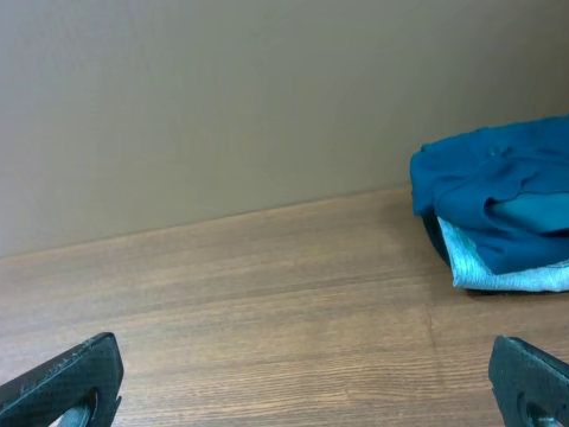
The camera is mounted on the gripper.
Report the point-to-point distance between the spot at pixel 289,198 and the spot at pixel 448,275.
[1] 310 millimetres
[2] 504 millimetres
1
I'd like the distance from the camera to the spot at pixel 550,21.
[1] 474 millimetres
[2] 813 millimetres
1
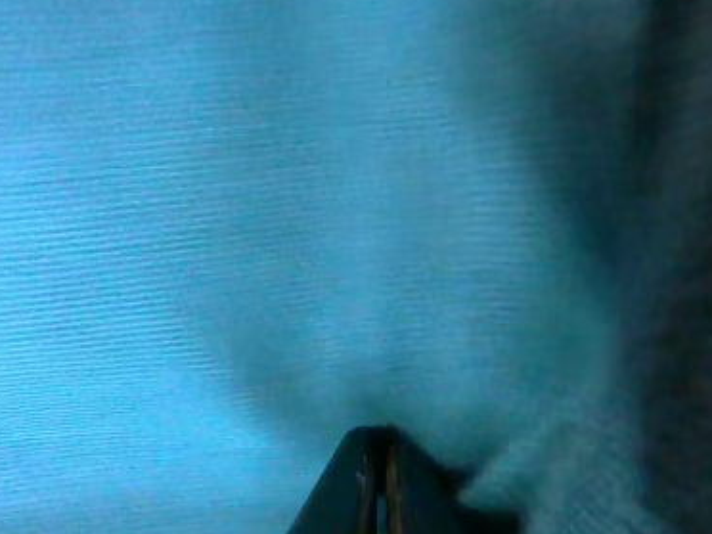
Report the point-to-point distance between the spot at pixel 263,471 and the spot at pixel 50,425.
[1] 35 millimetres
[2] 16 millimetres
1
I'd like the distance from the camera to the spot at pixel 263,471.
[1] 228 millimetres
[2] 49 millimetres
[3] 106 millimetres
3
